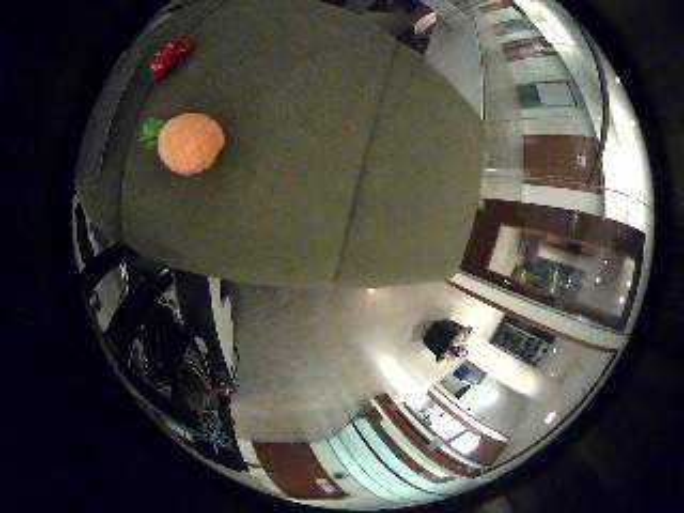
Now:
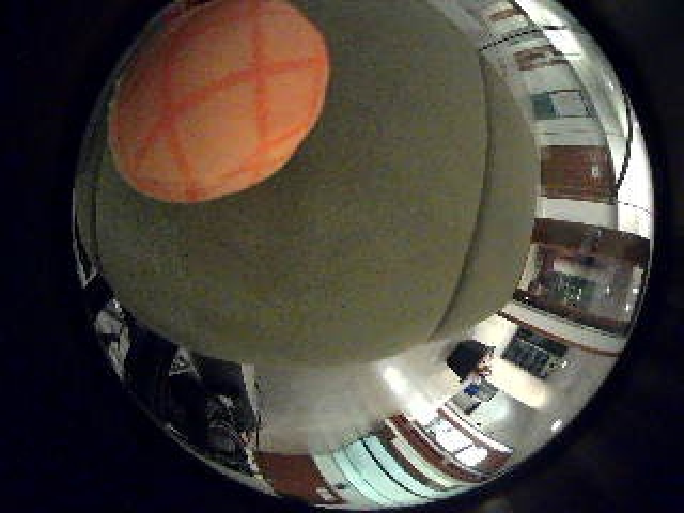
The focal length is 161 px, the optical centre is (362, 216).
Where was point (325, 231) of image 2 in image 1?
[239, 188]
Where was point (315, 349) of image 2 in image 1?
[238, 256]
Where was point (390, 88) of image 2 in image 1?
[274, 112]
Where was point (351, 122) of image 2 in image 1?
[250, 137]
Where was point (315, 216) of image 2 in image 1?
[234, 181]
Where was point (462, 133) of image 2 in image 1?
[336, 125]
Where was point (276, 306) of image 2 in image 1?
[219, 224]
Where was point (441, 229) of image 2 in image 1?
[313, 189]
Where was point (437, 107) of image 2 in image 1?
[310, 113]
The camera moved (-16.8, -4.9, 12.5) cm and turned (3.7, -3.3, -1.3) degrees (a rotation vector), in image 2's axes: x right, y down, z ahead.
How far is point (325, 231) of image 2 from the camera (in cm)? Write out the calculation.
In image 1: (239, 188)
Lens distortion: too large to triangulate
Estimated depth ≈ 12.2 cm
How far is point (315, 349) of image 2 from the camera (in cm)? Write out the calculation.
In image 1: (238, 256)
Lens distortion: too large to triangulate
Estimated depth ≈ 12.9 cm
